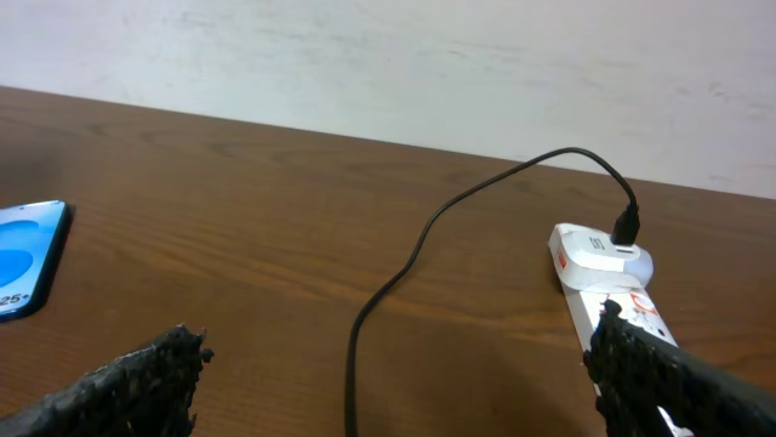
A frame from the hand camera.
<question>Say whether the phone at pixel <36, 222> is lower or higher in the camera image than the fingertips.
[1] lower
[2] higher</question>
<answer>[2] higher</answer>
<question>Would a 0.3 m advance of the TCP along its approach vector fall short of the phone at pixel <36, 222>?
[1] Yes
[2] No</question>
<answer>[2] No</answer>
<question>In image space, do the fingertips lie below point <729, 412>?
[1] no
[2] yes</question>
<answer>[1] no</answer>
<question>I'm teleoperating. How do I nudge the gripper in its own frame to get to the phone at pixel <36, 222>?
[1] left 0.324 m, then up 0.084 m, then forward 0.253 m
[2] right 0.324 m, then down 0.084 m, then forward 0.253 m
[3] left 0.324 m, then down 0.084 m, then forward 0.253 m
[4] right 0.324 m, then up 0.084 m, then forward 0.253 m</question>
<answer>[3] left 0.324 m, then down 0.084 m, then forward 0.253 m</answer>
